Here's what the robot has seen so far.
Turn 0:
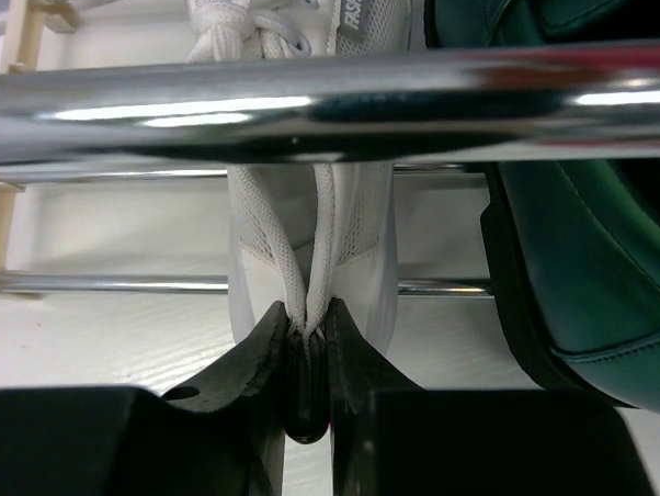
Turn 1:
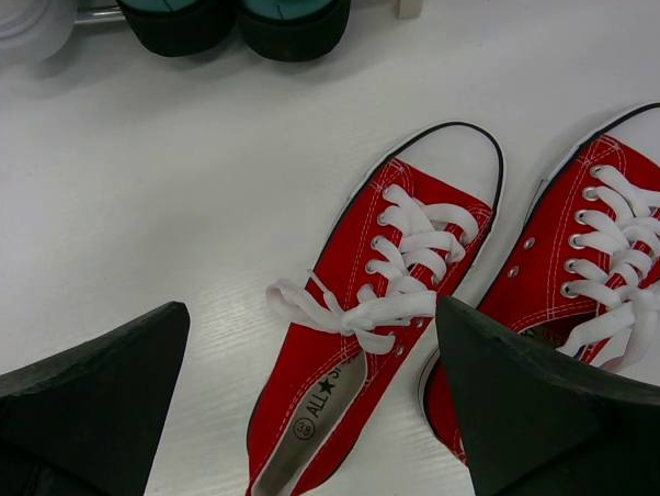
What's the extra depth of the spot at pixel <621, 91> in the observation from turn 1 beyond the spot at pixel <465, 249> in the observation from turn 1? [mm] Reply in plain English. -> From the viewpoint, the spot at pixel <621, 91> in the observation from turn 1 is farther than the spot at pixel <465, 249> in the observation from turn 1 by approximately 59 mm.
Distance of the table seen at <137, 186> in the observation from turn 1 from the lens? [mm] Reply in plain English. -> The table seen at <137, 186> in the observation from turn 1 sits 311 mm from the camera.
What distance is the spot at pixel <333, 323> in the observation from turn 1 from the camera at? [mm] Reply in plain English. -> The photo places the spot at pixel <333, 323> in the observation from turn 1 at a depth of 217 mm.
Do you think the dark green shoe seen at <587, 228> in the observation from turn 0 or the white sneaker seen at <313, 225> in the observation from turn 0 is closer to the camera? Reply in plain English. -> The nearer to the camera, of the dark green shoe seen at <587, 228> in the observation from turn 0 and the white sneaker seen at <313, 225> in the observation from turn 0, is the dark green shoe.
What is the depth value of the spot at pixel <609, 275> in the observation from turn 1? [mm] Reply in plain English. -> The range from the camera to the spot at pixel <609, 275> in the observation from turn 1 is 215 mm.
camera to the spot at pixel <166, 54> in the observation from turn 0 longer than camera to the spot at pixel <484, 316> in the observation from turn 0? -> yes
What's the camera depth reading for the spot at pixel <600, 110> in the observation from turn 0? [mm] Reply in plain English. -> The spot at pixel <600, 110> in the observation from turn 0 has a depth from the camera of 78 mm.
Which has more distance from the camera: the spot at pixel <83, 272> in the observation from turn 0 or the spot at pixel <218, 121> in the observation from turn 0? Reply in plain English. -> Of the spot at pixel <218, 121> in the observation from turn 0 and the spot at pixel <83, 272> in the observation from turn 0, the one farther from the camera is the spot at pixel <83, 272> in the observation from turn 0.
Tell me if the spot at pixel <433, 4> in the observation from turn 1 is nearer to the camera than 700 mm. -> yes
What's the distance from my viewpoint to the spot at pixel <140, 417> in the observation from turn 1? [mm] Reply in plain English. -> The z-distance from the camera to the spot at pixel <140, 417> in the observation from turn 1 is 110 mm.
